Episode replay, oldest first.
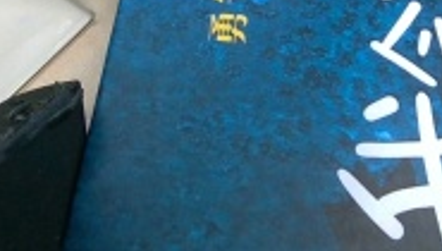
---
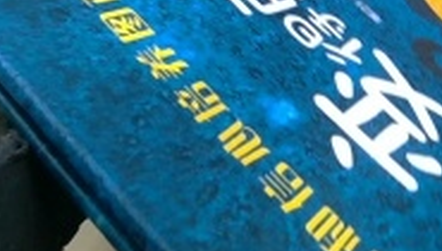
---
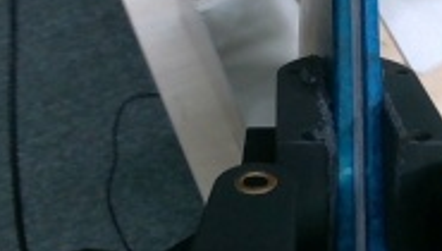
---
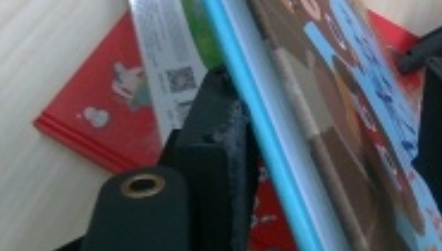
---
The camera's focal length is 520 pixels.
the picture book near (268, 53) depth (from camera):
82 mm
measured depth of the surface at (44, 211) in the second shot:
77 mm
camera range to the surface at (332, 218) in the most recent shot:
74 mm
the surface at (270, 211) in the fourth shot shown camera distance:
284 mm
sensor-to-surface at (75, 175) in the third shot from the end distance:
67 mm
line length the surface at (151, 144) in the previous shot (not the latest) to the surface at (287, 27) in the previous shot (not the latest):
686 mm
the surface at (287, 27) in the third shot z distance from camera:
393 mm
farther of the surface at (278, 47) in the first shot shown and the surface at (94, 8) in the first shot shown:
the surface at (94, 8) in the first shot shown
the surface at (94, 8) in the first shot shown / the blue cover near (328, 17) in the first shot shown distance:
86 mm
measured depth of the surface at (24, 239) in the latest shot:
280 mm
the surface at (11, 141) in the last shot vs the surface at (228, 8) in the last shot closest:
the surface at (228, 8) in the last shot
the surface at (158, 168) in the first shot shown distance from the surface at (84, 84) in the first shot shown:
71 mm
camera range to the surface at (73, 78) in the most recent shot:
299 mm
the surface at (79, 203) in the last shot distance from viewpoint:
288 mm
